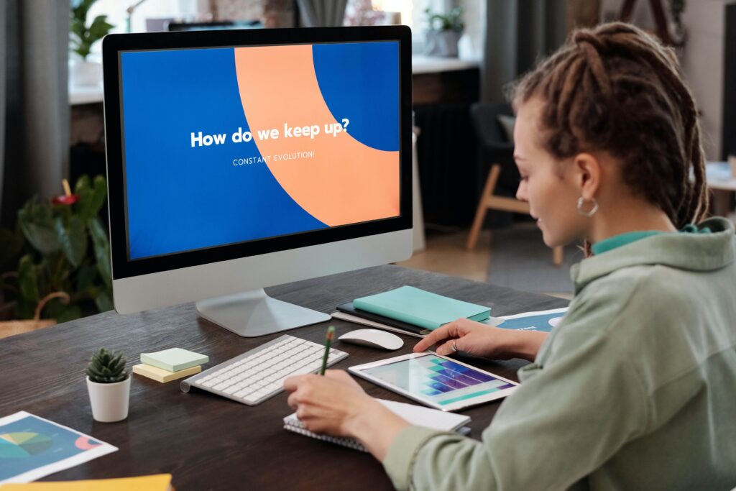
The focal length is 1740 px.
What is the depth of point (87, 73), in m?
5.27
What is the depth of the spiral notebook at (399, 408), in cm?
227.9
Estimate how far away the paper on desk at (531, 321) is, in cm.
269.1
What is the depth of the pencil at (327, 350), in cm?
224.4
